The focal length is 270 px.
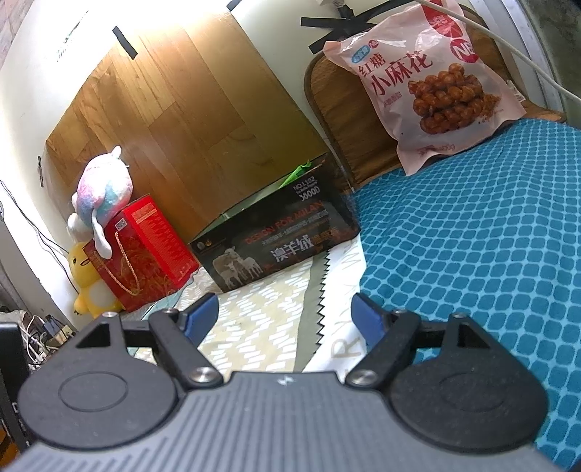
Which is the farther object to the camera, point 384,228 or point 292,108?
point 292,108

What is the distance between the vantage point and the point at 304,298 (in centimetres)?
22.6

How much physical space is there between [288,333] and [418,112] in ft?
0.99

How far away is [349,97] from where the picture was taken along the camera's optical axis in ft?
1.23

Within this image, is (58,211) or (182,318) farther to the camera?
(58,211)

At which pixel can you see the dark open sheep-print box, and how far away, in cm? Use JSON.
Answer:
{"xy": [276, 241], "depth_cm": 29.9}

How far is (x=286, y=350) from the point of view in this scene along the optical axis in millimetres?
183

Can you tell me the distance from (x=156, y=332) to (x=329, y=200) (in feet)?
0.73

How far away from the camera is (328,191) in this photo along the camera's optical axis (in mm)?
265

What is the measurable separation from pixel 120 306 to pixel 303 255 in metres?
0.54

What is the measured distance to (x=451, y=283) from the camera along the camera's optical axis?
14.1 cm

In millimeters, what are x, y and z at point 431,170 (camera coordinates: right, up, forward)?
(180, 73, 282)

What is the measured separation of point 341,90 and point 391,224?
0.25 metres

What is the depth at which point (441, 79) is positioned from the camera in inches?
9.88

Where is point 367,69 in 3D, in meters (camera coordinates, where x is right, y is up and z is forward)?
(0.118, 0.223, 0.308)

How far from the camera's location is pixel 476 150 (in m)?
0.25

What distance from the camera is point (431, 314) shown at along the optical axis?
0.13 metres

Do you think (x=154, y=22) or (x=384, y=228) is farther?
(x=154, y=22)
